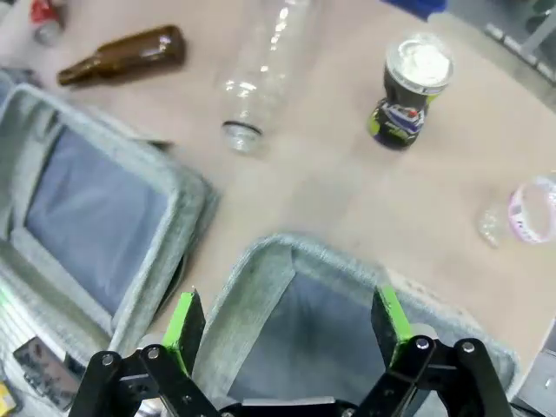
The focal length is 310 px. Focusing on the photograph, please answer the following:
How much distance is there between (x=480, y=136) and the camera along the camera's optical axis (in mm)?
313

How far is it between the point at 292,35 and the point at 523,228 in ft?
1.086

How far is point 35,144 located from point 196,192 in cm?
27.5

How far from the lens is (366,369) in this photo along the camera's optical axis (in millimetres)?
293

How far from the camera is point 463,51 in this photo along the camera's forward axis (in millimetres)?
325

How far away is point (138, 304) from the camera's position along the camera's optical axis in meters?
0.257

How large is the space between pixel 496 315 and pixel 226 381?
31.6cm

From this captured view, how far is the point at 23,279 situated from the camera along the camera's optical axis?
0.294m

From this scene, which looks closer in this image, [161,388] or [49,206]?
[161,388]

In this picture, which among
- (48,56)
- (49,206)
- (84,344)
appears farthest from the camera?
(48,56)

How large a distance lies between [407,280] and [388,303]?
211mm

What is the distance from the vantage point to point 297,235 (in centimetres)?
32.2

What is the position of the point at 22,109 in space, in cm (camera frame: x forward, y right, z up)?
(29.1, -32.8, 13.6)

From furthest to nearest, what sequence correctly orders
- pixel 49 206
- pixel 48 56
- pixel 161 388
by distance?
pixel 48 56, pixel 49 206, pixel 161 388

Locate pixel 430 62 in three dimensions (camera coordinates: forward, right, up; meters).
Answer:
(0.200, 0.115, 0.116)

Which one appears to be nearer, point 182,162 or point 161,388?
point 161,388

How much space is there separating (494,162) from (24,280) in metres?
0.588

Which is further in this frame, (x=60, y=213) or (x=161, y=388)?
(x=60, y=213)

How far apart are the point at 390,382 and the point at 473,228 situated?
295mm

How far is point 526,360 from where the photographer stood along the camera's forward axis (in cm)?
27.7

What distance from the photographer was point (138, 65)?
0.330m

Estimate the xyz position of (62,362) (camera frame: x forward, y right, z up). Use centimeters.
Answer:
(43.0, -39.2, -26.8)

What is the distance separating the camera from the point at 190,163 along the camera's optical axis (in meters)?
0.342
